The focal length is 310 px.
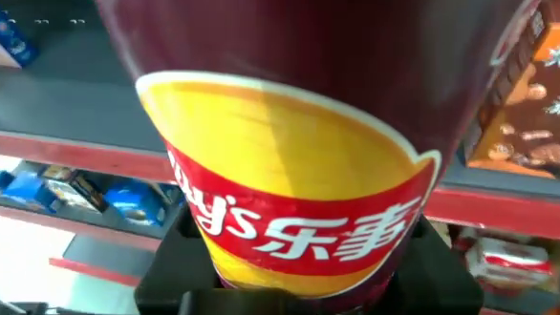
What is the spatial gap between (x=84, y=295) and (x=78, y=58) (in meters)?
1.020

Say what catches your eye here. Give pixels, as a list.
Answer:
- maroon chip can (290, 153)

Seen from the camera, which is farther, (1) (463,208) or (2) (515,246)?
(2) (515,246)

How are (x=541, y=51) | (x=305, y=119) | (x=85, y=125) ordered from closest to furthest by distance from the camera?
(x=305, y=119) < (x=541, y=51) < (x=85, y=125)

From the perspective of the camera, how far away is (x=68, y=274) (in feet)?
4.064

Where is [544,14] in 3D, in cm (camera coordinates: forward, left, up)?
(23.8, -19.6, 10.6)

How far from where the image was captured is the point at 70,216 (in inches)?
34.11

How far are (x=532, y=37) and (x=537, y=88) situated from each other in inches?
1.75

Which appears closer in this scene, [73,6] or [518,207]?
[518,207]

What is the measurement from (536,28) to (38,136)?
63.0 centimetres

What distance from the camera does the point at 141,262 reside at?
1174 mm

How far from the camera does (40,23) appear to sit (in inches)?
26.78

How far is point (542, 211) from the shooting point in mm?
339

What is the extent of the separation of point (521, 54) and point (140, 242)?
33.80 inches

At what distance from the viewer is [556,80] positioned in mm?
261

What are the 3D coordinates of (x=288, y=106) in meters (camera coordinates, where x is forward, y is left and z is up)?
(0.042, -0.001, 0.007)

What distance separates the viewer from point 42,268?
125.4cm

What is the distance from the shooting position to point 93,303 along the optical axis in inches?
46.70
